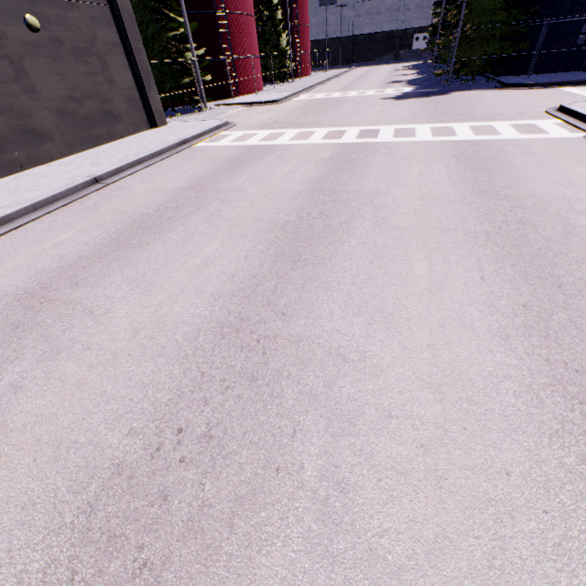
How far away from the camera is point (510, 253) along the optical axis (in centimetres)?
467

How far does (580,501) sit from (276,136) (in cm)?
1422

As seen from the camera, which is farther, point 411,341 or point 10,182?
point 10,182

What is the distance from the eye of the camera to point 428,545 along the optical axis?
6.70 ft

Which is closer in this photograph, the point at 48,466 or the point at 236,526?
the point at 236,526

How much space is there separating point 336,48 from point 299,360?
8413 cm

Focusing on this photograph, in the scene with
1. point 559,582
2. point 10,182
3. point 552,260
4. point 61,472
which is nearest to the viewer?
point 559,582

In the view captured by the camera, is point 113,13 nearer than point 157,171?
No

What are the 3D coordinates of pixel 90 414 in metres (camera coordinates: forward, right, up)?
(3.06, -2.12, -1.27)

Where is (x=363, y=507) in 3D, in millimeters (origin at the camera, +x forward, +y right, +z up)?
(2240, 543, -1642)

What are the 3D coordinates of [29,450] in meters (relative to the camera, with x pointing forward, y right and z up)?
(2.81, -2.53, -1.52)

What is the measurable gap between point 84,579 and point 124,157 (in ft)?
42.1

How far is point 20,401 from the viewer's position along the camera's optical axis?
3.26 meters

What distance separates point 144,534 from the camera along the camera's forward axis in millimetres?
2227

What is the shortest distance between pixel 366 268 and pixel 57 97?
14.6m

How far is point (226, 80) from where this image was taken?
1072 inches

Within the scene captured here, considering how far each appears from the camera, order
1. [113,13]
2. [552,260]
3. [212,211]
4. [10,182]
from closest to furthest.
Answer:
1. [552,260]
2. [212,211]
3. [10,182]
4. [113,13]

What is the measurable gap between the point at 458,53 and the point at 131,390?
95.5ft

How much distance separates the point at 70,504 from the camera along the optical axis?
2428mm

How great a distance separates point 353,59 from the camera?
69.2 meters

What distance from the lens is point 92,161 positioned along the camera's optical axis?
36.7 feet

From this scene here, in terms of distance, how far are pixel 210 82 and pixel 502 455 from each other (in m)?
32.8

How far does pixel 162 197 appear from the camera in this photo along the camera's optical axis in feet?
26.7
